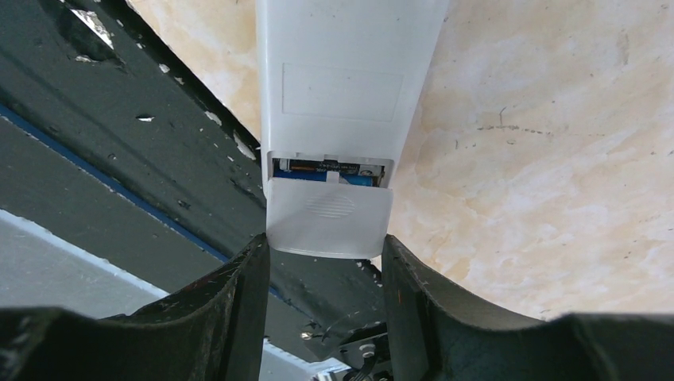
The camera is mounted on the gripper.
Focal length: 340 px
spatial distance the ribbed battery cover at [328, 215] to the spot at pixel [310, 101] = 4 cm.
spatial distance the remote control at [341, 71] to the spot at pixel [134, 148] = 10 cm.
spatial distance the blue-banded batteries at [329, 167] to the spot at pixel [520, 26] = 8 cm.
spatial distance the spot at pixel [540, 24] to the spot at pixel [338, 144] = 8 cm.
